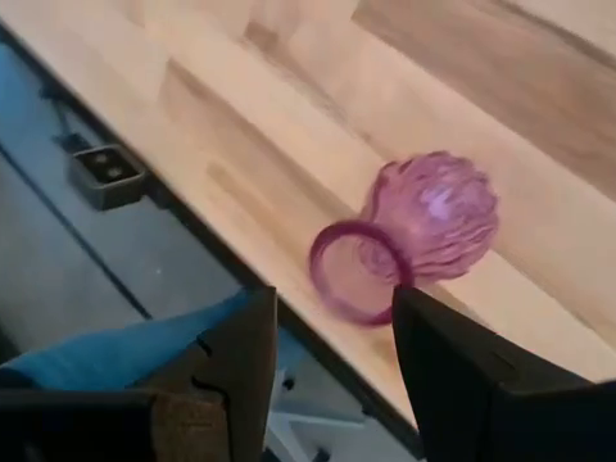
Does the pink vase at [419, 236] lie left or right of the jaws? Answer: Right.
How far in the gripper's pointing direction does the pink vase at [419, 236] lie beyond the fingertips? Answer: About 2.2 in.
